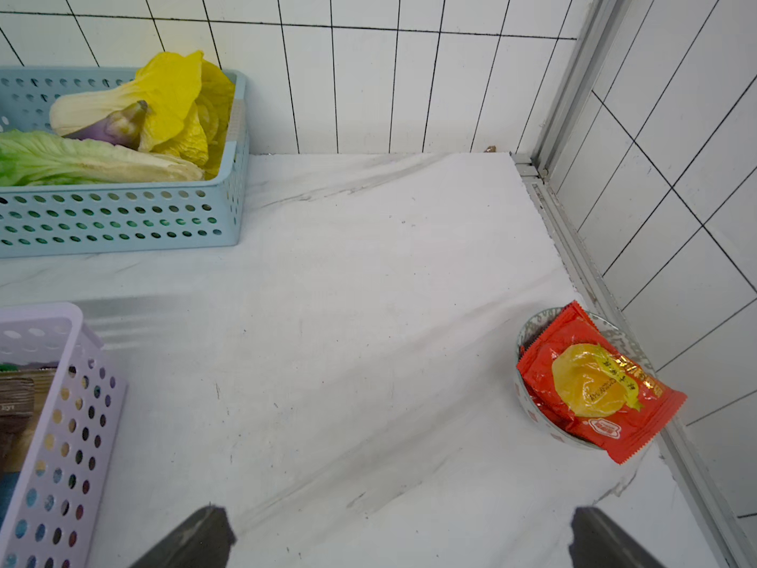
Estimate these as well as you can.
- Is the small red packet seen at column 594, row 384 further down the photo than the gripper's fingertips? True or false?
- False.
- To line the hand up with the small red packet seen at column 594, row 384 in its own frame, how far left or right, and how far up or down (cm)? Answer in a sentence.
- You'd move 15.3 cm to the right and 8.2 cm down.
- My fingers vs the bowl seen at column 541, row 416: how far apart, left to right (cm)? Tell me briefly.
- 10.5 cm to the right, approximately.
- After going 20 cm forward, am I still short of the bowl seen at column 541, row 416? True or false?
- False.
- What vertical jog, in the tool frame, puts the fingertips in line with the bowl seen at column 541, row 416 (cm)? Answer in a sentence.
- The gripper's vertical error to the bowl seen at column 541, row 416, expressed in its own frame, is 9.3 cm down.
